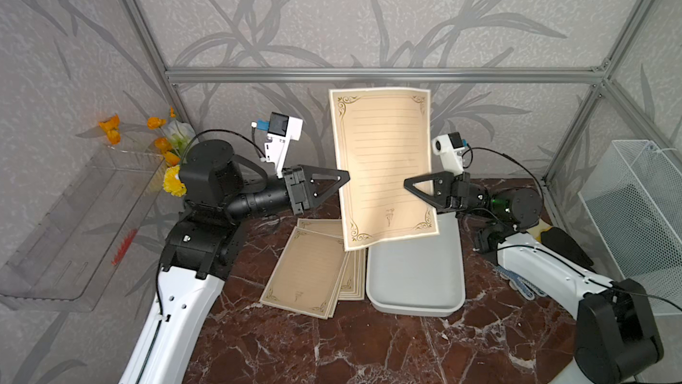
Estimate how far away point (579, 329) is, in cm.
48.0
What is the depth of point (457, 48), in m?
0.931
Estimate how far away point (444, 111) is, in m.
1.084
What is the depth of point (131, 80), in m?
0.857
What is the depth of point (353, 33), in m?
0.898
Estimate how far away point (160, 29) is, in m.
0.878
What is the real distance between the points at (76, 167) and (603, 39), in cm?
124.8
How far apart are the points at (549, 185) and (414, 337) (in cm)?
77.5
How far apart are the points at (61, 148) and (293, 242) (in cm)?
57.7
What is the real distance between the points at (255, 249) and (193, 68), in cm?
52.7
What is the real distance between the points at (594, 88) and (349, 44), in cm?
68.5
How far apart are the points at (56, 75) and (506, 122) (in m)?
1.115
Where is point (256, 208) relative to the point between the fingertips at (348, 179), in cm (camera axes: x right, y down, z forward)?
-12.8, 4.6, -5.1
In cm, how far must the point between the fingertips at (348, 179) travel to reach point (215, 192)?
19.7
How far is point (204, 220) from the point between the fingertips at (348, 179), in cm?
21.5
